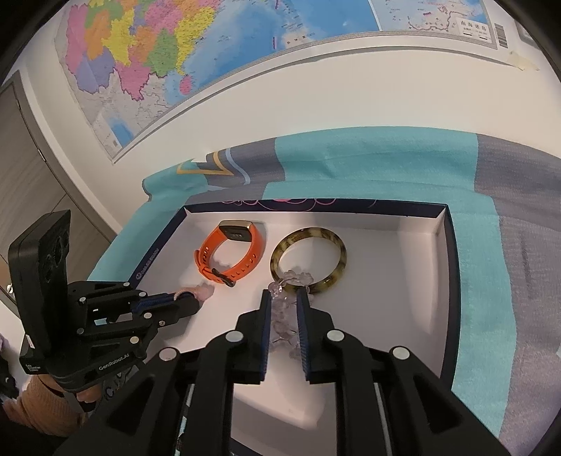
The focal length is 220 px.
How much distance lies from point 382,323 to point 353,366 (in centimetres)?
7.4

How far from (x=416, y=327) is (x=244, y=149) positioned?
0.300m

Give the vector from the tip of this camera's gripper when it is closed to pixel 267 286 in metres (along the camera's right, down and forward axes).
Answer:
(-0.012, -0.001, 0.042)

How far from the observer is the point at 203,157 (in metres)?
0.349

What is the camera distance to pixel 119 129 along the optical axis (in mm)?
377

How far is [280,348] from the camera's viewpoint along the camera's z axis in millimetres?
134

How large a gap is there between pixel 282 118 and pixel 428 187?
0.642 feet

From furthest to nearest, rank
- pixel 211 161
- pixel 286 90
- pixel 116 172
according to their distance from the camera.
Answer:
pixel 116 172, pixel 211 161, pixel 286 90

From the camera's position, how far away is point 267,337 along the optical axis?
0.273 ft

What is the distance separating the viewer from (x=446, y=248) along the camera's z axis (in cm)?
11.5

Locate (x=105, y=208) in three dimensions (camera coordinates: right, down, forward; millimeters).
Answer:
(-1126, -218, 1023)

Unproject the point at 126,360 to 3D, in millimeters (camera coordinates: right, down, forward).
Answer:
(-99, 75, 95)

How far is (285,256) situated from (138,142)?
0.481 meters

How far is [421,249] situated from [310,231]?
95 mm

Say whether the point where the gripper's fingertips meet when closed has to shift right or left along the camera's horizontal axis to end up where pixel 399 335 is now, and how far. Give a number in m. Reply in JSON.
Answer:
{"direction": "right", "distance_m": 0.072}

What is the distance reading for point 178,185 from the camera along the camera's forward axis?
16.37 inches

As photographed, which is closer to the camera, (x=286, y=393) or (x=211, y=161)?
(x=286, y=393)

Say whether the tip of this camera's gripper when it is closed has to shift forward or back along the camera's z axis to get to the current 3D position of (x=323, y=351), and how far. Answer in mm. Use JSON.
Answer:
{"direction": "back", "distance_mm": 56}

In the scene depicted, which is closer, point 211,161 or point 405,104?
point 405,104

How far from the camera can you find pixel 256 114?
10.07 inches

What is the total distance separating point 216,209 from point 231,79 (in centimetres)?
18.0

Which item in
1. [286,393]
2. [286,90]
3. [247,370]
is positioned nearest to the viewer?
[247,370]

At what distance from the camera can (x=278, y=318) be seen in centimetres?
14.2

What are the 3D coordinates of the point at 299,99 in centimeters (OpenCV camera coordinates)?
(2.1, -17.2, 21.7)

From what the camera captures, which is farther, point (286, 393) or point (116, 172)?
point (116, 172)

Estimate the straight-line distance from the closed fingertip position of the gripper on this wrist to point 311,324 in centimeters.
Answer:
4.3

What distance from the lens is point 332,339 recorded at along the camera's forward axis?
2.90 inches
